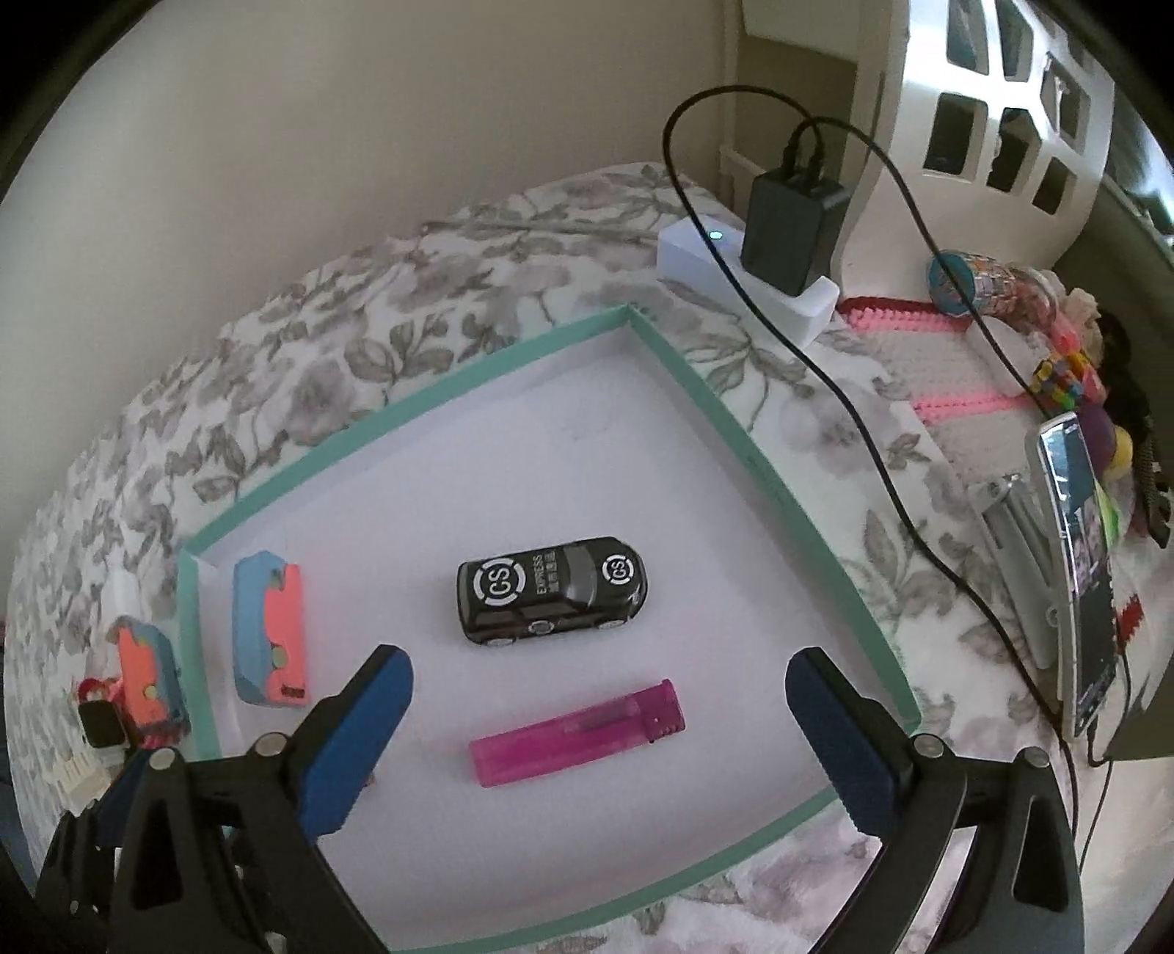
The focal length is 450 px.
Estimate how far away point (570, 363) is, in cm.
22.5
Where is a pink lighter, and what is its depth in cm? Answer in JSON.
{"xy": [601, 730], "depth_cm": 14.8}
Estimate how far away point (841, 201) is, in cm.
16.0
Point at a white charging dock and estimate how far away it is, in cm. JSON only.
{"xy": [682, 256], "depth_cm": 24.2}
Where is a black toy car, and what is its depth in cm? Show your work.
Location: (585, 584)
Edges: (458, 605), (645, 575)
Apparent size = √((645 − 458)² + (605 − 575)²) = 189 px
Physical size ≈ 6.9 cm
Depth = focal length × physical size ÷ apparent size = 450 × 6.9 ÷ 189 = 16.4 cm
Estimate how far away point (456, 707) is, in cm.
16.4
